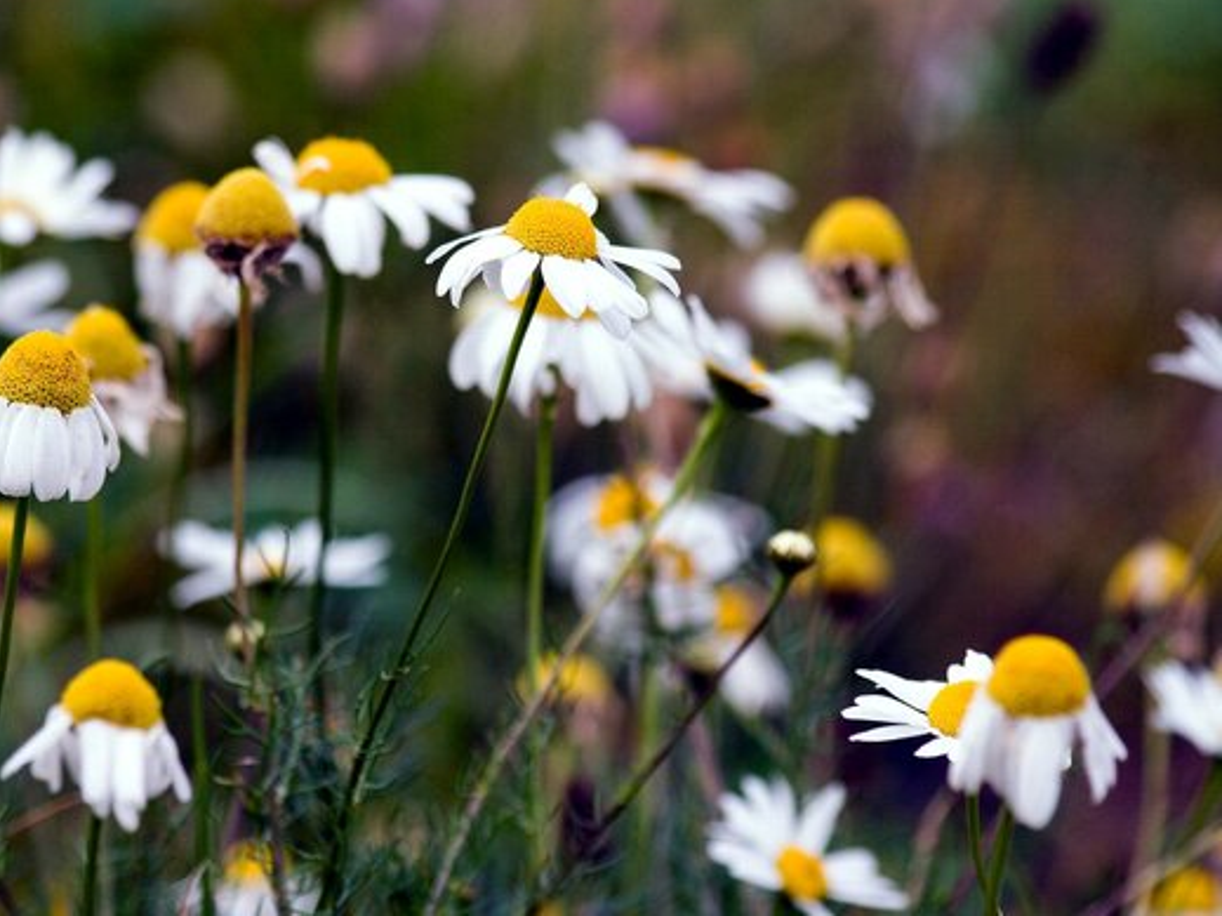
- 3D dist point (41, 354) to point (1046, 712): 13cm
- point-to-point distance the daisy seed head at (1039, 679)–point (43, 413): 12cm
- camera range to the daisy seed head at (1039, 679): 32cm
- point (1048, 752) depth value: 31cm
- point (1046, 712) camera distance: 32cm
- point (41, 354) depth (from camera): 34cm
- camera-to-point (43, 413) distance: 34cm
